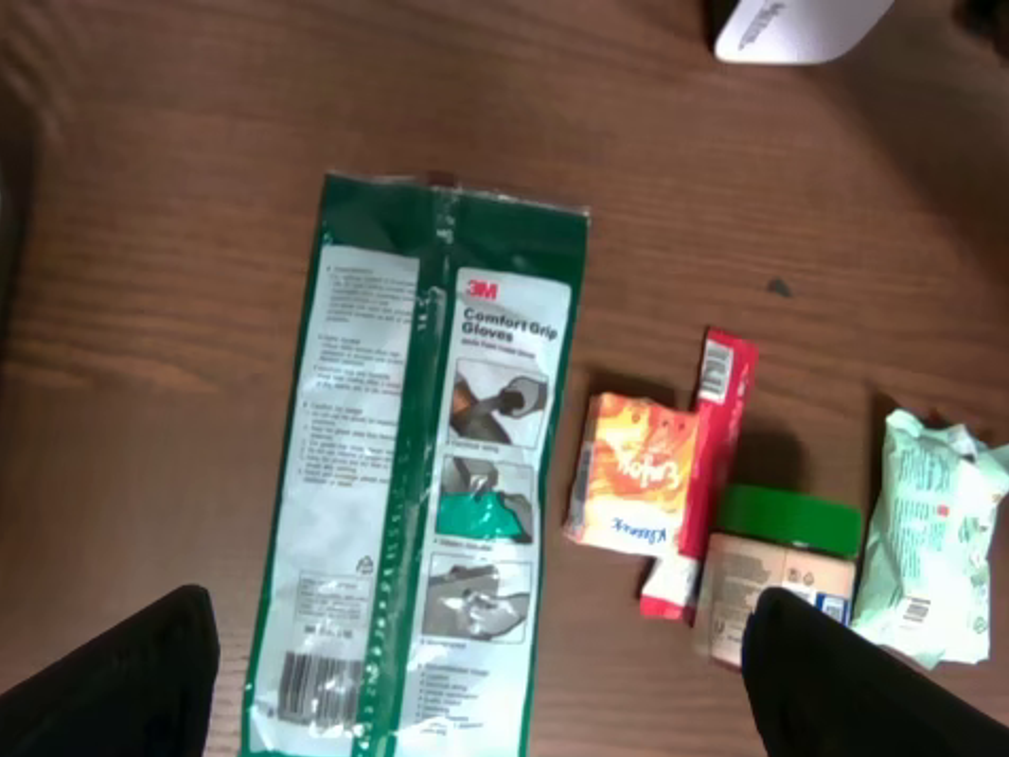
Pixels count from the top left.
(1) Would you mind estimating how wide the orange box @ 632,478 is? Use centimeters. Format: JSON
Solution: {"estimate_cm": 5.6}
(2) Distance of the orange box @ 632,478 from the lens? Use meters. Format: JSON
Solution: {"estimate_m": 0.336}
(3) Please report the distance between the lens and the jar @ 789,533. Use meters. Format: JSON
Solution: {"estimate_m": 0.310}
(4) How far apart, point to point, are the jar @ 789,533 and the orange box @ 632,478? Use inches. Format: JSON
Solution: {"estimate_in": 2.9}
